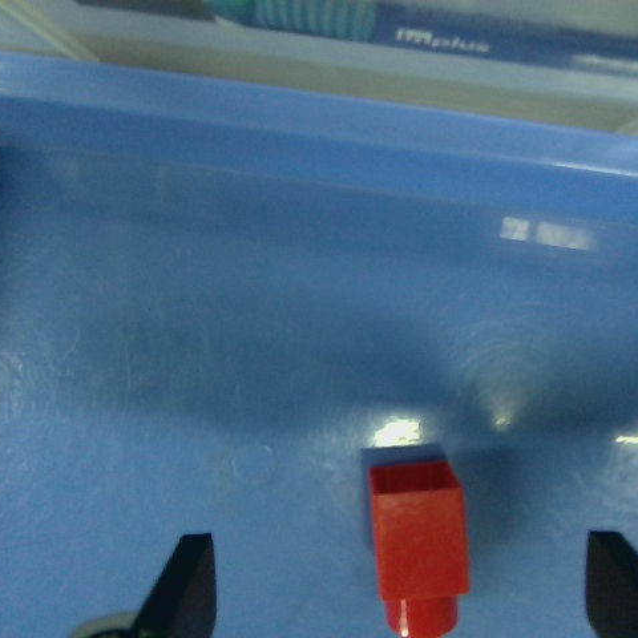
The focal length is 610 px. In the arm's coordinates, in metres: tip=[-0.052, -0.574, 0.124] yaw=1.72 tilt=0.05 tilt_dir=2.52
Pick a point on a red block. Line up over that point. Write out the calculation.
Red block: at (419, 499)
Going straight down, the gripper lands at: (384, 468)
Gap right in the image: about 0.010 m
Gap up in the image: about -0.006 m
Image right, in the arm's axes = (cos(yaw), sin(yaw)) = (cos(1.72), sin(1.72)) = (-0.149, 0.989)
Image up, in the arm's axes = (-sin(yaw), cos(yaw)) = (-0.989, -0.149)
Move = gap right * image right + gap up * image up = 0.010 * (-0.149, 0.989) + (-0.006) * (-0.989, -0.149) = (0.004, 0.011) m
Goal = tip + move = (-0.052, -0.574) + (0.004, 0.011) = (-0.048, -0.563) m
Length of the move = sqrt(0.004^2 + 0.011^2) = 0.012 m
Lined up already (within 0.02 m)? 0.012 < 0.02, so yes
